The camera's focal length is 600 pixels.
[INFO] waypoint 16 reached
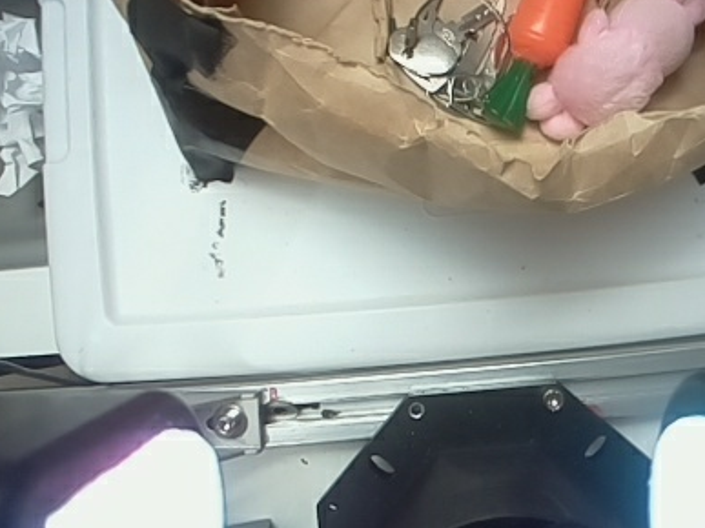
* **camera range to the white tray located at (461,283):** 0.275 m.
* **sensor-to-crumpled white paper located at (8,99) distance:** 0.326 m.
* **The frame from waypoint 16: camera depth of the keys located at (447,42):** 0.271 m.
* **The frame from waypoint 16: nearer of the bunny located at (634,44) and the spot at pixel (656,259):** The bunny located at (634,44).
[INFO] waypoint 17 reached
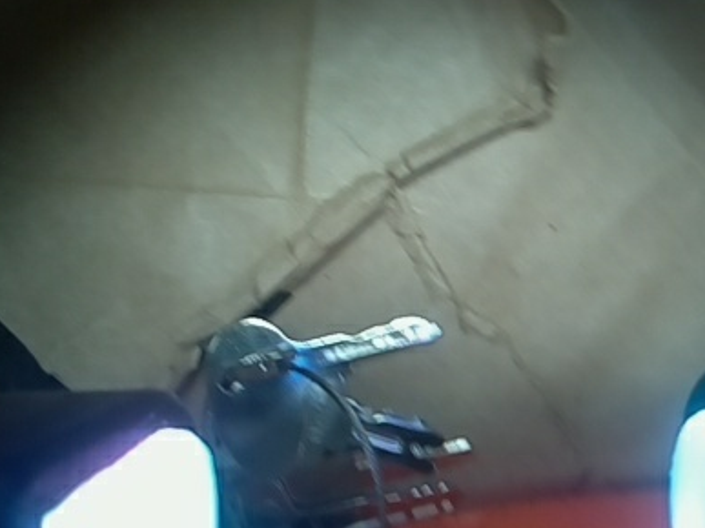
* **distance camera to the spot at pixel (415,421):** 0.135 m.
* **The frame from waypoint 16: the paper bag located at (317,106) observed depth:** 0.163 m.
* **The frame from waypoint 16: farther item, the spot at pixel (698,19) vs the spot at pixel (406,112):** The spot at pixel (698,19).
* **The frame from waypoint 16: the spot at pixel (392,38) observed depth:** 0.274 m.
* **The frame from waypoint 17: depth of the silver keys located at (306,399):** 0.134 m.
